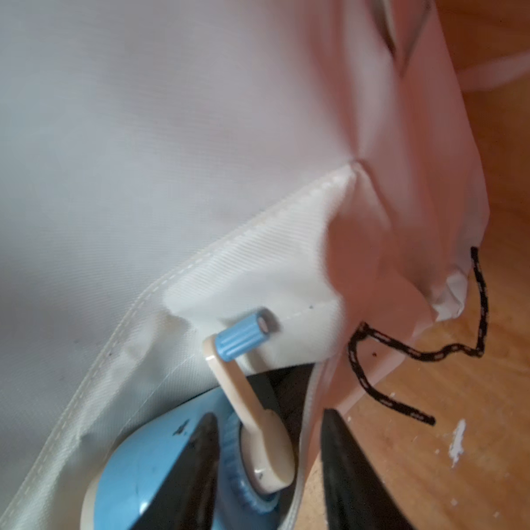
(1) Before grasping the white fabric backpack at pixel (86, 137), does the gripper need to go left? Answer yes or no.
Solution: Yes
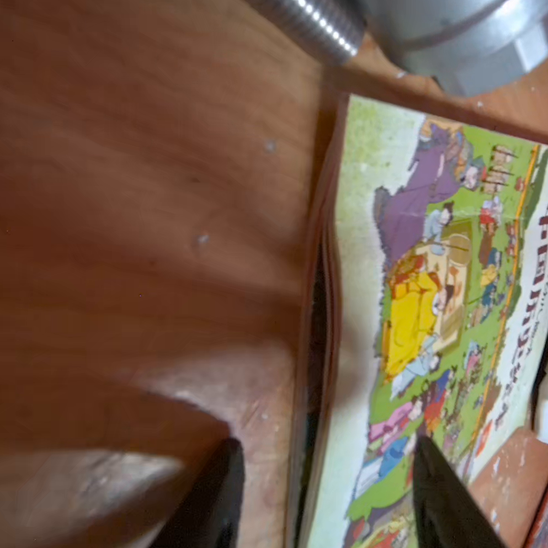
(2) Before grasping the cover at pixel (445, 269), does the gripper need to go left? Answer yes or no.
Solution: No
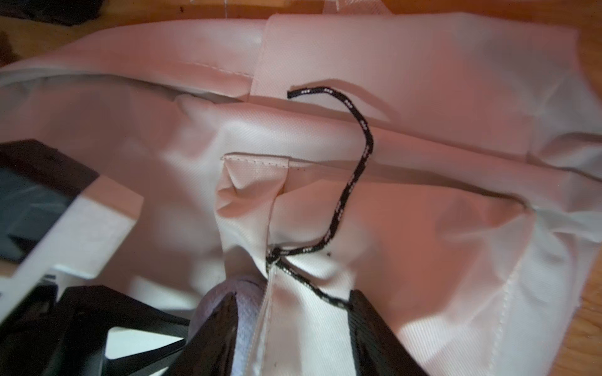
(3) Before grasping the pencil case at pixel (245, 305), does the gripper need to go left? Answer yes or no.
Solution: Yes
